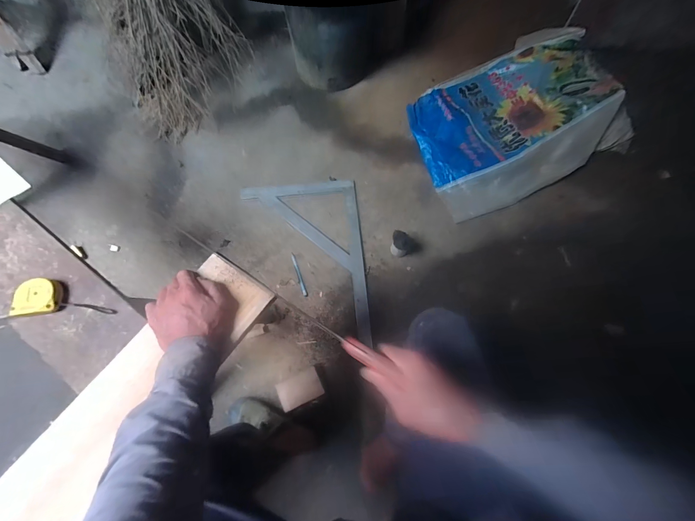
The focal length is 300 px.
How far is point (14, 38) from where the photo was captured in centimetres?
112.3

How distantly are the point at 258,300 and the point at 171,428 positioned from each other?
19.7cm

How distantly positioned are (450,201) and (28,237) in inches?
41.21

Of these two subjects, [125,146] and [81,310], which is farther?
[125,146]

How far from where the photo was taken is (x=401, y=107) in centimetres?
113.6

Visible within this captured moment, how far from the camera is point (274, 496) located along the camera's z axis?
77.6cm

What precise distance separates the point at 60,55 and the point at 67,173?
1.834 ft

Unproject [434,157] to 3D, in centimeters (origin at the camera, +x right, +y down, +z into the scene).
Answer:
(30.9, -36.8, 106.7)

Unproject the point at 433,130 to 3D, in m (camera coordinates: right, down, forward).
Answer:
(0.320, -0.483, 1.111)

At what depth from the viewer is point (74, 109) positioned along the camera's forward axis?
3.851 feet

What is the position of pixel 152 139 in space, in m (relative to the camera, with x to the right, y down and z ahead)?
(-0.718, -0.445, 1.106)

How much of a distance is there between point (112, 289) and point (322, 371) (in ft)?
1.887

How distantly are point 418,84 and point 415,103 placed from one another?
0.346 feet

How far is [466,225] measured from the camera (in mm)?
980

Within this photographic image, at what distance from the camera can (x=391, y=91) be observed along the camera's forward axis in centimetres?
116.6

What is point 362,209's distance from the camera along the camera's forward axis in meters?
1.043

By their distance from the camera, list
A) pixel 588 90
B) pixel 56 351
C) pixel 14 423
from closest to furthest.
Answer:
pixel 56 351
pixel 14 423
pixel 588 90

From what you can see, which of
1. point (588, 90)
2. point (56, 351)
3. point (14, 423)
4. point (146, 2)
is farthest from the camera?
point (588, 90)

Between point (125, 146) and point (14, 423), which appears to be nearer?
point (14, 423)

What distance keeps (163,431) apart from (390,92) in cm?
124.4

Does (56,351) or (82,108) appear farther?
(82,108)

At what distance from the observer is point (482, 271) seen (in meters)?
0.961

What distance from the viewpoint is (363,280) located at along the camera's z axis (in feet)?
3.157
